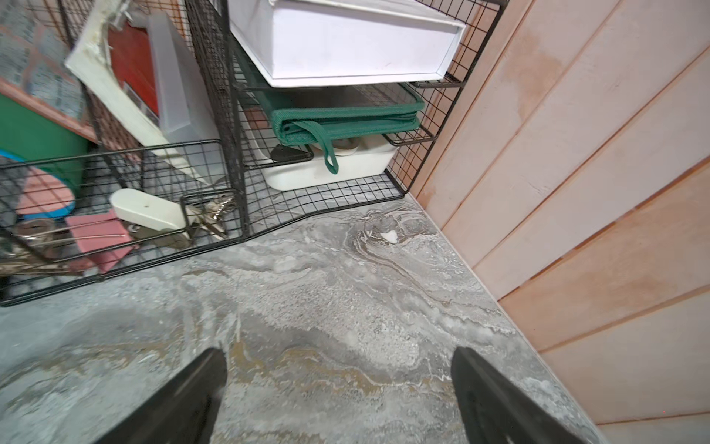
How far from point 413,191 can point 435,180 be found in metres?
0.037

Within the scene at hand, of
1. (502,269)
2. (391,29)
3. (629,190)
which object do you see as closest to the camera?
(391,29)

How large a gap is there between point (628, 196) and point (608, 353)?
150mm

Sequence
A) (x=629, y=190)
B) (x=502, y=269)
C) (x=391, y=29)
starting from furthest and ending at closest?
(x=502, y=269)
(x=629, y=190)
(x=391, y=29)

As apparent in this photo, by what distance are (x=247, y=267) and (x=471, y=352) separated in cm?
21.5

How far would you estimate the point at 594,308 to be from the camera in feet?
0.821

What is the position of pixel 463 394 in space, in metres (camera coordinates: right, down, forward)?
(0.039, 0.053, 0.081)

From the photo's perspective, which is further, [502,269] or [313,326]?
[502,269]

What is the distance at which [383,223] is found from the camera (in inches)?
12.95

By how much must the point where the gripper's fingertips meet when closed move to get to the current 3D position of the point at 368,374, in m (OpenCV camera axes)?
(0.020, 0.072, 0.117)

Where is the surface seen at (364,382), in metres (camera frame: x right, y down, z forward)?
(0.016, 0.126, 0.207)

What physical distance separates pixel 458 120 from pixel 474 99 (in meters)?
0.029

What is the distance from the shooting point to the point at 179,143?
0.214 meters

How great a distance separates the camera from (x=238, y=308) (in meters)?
0.224

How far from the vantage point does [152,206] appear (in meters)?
0.218

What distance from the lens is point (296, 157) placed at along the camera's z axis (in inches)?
9.99

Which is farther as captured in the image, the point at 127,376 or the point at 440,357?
the point at 440,357

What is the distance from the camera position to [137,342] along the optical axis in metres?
0.193

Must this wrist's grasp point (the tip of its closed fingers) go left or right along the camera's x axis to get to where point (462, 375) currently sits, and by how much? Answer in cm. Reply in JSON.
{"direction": "right", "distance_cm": 3.9}

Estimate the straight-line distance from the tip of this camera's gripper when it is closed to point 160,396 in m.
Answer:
0.059

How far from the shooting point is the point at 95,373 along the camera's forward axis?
0.582ft

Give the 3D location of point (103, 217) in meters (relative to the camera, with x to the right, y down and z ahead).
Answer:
(-0.214, -0.003, 0.220)

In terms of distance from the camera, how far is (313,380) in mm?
201

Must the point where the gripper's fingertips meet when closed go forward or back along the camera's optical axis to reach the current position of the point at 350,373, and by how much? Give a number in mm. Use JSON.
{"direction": "forward", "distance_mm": 115}

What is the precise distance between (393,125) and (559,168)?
173mm

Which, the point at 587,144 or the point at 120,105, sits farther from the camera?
the point at 587,144

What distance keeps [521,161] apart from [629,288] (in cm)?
14.5
